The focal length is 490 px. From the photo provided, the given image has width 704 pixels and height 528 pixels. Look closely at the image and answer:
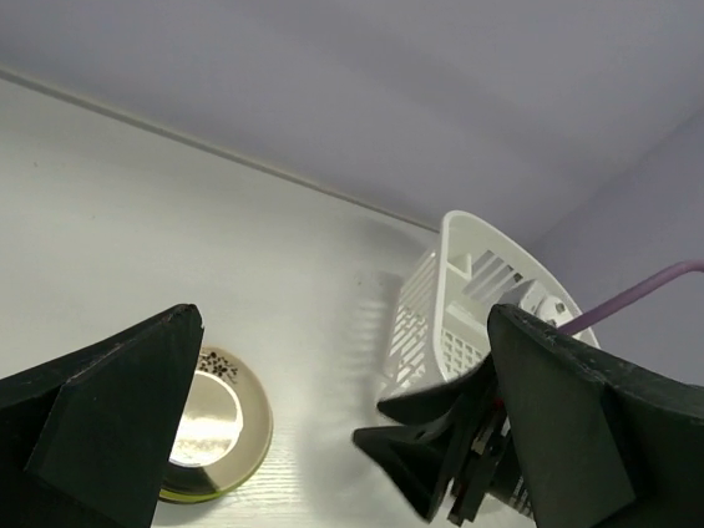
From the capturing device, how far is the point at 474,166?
0.945 meters

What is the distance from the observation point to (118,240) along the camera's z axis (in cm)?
58.5

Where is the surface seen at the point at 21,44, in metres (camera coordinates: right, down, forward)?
(-0.440, -0.293, 0.650)

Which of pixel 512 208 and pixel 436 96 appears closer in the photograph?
pixel 436 96

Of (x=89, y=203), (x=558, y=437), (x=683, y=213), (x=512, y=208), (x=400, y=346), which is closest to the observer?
(x=558, y=437)

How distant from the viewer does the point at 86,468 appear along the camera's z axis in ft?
0.297

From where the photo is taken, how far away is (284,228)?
2.505 feet

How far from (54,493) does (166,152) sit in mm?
710

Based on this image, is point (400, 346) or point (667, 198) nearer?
point (400, 346)

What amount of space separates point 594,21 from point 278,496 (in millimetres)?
804

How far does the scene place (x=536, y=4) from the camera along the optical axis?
0.711 metres

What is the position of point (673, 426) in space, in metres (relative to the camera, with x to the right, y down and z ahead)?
(0.042, 0.021, 0.063)

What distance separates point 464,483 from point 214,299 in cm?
40.8

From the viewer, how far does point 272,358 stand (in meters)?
0.602

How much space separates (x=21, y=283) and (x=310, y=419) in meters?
0.339

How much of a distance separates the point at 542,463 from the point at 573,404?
0.025 metres

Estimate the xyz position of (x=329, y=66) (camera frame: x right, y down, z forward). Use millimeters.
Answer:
(-34, -303, 744)

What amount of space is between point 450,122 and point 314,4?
315 mm

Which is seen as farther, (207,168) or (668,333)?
(668,333)

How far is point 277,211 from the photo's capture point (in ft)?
2.558

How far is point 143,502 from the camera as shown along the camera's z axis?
0.372 feet

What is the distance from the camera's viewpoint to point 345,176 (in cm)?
91.6

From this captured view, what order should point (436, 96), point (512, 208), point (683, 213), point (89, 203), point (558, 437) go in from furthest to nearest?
point (512, 208) → point (683, 213) → point (436, 96) → point (89, 203) → point (558, 437)
